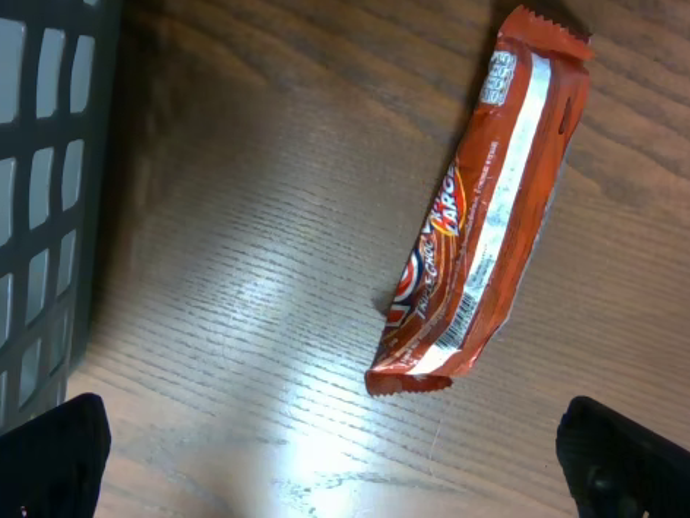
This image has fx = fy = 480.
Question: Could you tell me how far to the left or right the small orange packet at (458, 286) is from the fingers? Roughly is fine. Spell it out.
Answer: Right: fifty-six millimetres

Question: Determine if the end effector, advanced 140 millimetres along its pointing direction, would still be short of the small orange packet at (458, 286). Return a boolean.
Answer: False

